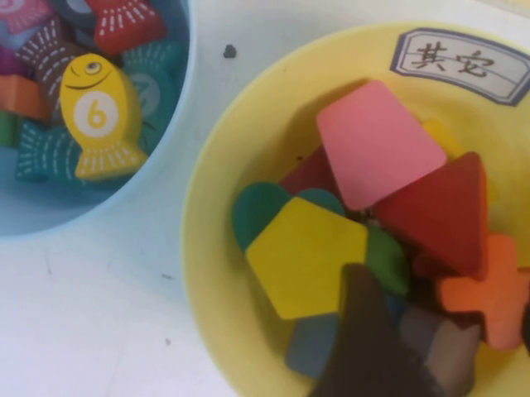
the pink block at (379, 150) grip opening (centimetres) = 2.9
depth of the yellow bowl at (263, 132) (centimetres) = 16.0
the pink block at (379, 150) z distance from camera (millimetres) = 157
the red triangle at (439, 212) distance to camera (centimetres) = 15.0
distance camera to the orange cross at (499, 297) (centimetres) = 15.0
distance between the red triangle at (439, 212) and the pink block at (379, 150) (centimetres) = 2.6
